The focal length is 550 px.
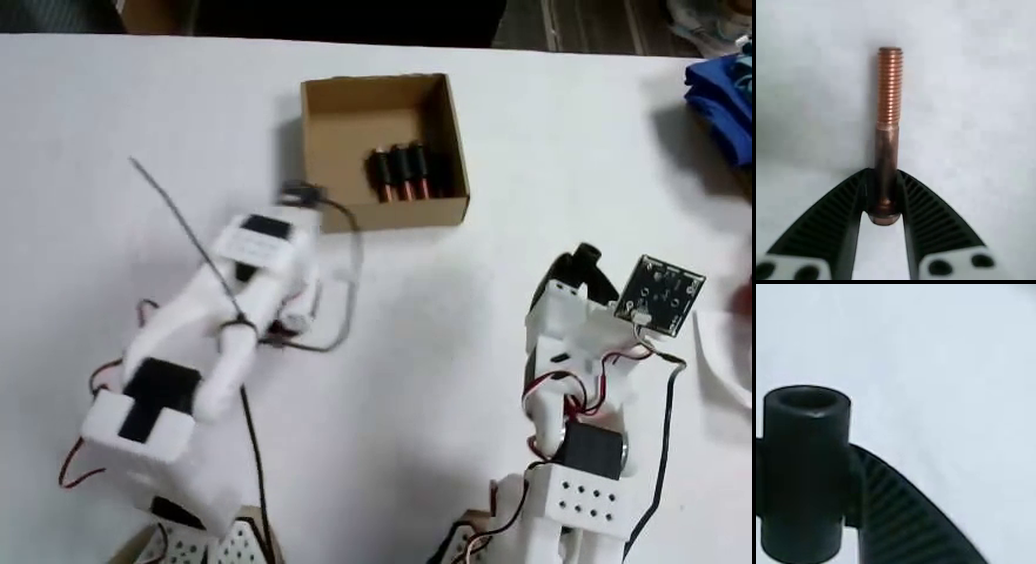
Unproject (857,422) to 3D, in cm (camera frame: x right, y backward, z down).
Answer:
(-1.9, -27.2, -0.1)

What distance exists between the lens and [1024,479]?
0.827 feet

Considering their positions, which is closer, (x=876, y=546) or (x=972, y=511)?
(x=876, y=546)

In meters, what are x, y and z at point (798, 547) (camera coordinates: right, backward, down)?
(-0.023, -0.134, 0.030)

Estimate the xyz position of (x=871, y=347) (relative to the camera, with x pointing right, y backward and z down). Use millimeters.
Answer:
(-13, -299, -41)

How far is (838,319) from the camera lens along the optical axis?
312 mm

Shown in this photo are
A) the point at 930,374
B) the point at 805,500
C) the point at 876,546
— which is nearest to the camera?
the point at 876,546

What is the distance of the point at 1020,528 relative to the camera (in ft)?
0.787

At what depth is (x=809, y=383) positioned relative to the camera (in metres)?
0.287

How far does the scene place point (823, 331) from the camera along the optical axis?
308 mm

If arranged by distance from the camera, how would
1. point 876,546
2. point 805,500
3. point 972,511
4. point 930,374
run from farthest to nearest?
point 930,374, point 972,511, point 805,500, point 876,546

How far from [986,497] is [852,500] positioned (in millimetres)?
126

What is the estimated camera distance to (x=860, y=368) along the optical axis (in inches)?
11.45

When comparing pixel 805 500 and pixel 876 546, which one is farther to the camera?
pixel 805 500

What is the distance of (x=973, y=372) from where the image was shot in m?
0.285

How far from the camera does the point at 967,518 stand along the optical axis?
242mm

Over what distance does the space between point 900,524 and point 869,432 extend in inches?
6.33

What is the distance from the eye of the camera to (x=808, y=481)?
0.420ft

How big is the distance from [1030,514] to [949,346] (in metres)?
0.097

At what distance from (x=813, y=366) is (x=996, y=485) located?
0.111 metres

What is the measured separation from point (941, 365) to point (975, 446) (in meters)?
0.050

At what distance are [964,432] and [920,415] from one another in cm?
2.2

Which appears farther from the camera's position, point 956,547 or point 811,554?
point 811,554
